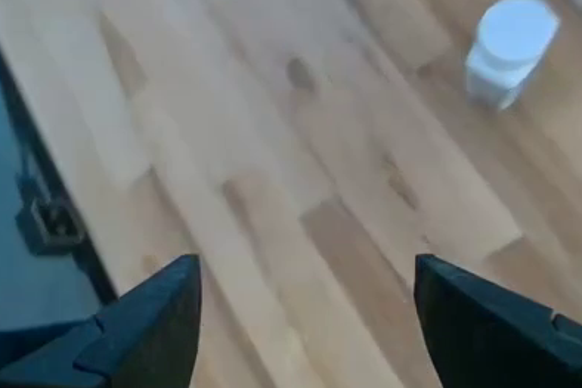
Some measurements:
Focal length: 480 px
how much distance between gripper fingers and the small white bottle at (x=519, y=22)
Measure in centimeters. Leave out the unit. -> 24.3
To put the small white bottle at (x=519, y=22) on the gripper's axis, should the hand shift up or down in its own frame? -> up
